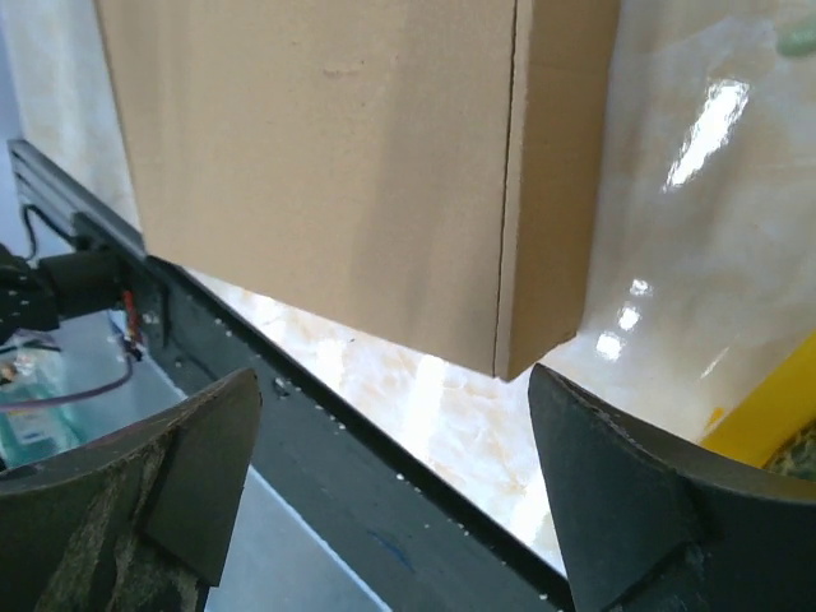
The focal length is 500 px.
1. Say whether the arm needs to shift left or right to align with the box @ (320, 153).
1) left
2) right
1) left
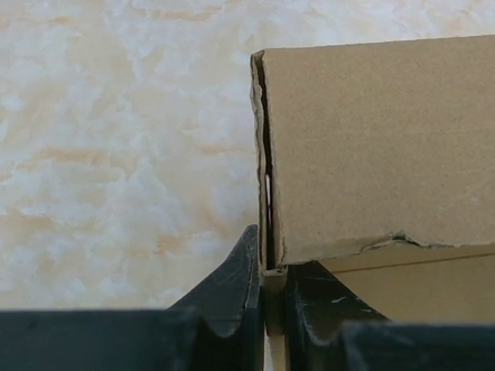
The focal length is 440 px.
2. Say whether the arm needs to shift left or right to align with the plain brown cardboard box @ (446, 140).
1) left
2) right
2) right
